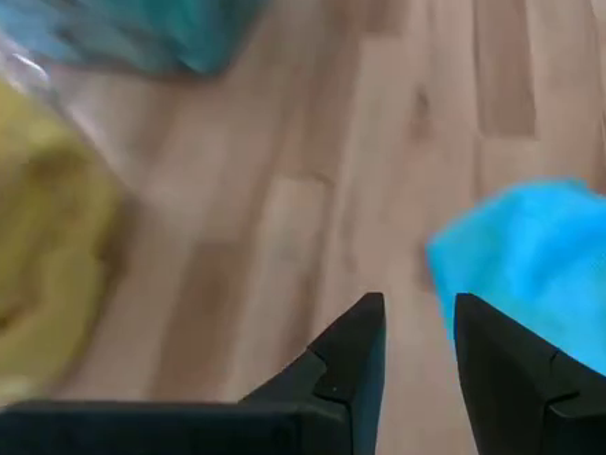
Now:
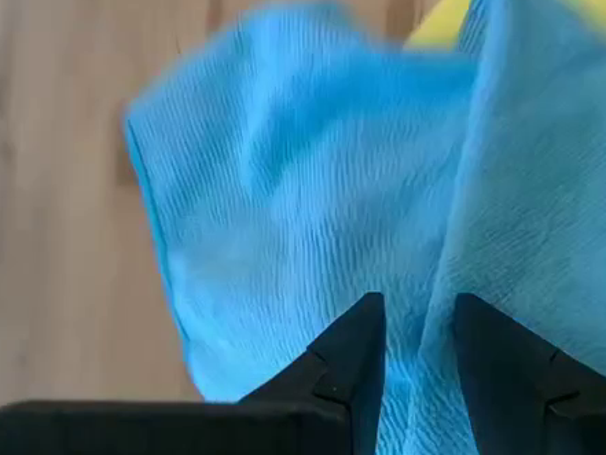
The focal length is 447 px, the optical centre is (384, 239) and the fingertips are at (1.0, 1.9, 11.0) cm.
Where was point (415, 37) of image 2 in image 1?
out of view
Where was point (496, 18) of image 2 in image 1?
out of view
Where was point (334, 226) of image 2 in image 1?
[598, 314]
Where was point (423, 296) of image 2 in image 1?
out of view
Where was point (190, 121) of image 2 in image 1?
[475, 250]
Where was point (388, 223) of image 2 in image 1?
out of view
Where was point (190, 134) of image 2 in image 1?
[475, 258]
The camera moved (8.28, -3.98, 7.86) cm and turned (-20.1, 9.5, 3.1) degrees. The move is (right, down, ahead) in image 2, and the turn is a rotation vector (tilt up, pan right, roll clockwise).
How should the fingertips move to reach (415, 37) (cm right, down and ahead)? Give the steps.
Same point in image 1: out of view, so can't triangulate
Depth by eye ≈ 17.4 cm
Right of the camera = (x - centre x) * depth / focal length = (415 - 384) * 17.4 / 447 = 1.2 cm
Down from the camera = (y - centre y) * depth / focal length = (37 - 239) * 17.4 / 447 = -7.9 cm
Offset = (right, down, depth) - fingertips = (1.2, -7.9, 17.4) - (1.0, 1.9, 11.0) = (0.2, -9.8, 6.4) cm
Would closing now pinch that exact spot? no
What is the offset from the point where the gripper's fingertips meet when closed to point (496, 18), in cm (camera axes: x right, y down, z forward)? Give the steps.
Same point in image 1: out of view, so can't triangulate
Depth by eye ≈ 12.8 cm
Right of the camera = (x - centre x) * depth / focal length = (496 - 384) * 12.8 / 447 = 3.2 cm
Down from the camera = (y - centre y) * depth / focal length = (18 - 239) * 12.8 / 447 = -6.3 cm
Offset = (right, down, depth) - fingertips = (3.2, -6.3, 12.8) - (1.0, 1.9, 11.0) = (2.2, -8.2, 1.8) cm
Would closing now pinch that exact spot? no
